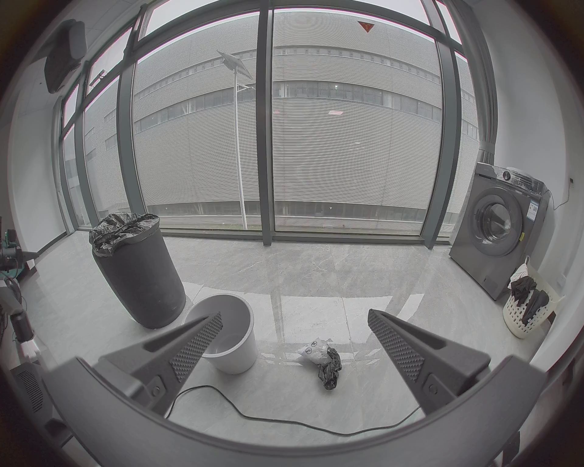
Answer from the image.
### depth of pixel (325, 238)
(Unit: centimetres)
105.6 centimetres

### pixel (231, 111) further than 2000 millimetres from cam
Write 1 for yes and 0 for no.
0

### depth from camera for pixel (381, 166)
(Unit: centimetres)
89.7 centimetres

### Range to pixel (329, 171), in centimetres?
96.6 centimetres

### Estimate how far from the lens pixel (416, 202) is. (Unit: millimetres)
941 millimetres

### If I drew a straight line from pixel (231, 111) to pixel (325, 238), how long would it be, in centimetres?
110.9 centimetres

